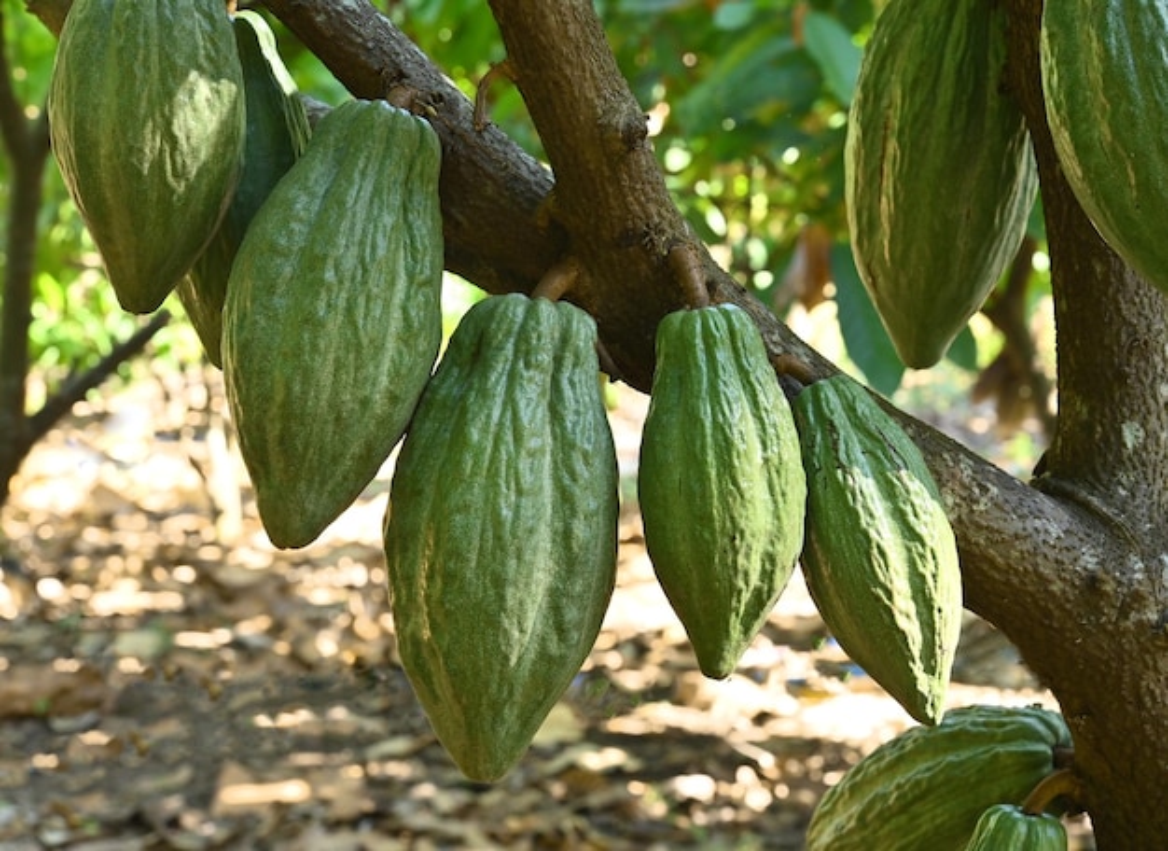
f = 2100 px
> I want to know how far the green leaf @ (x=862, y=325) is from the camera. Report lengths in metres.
1.425 metres.
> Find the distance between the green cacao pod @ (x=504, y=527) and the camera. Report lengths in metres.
0.809 metres.
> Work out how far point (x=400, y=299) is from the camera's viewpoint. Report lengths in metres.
0.831 metres.
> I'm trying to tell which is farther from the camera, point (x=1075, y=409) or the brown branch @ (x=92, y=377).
The brown branch @ (x=92, y=377).
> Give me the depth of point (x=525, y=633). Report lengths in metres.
0.808 metres.
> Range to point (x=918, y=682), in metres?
0.855 metres.
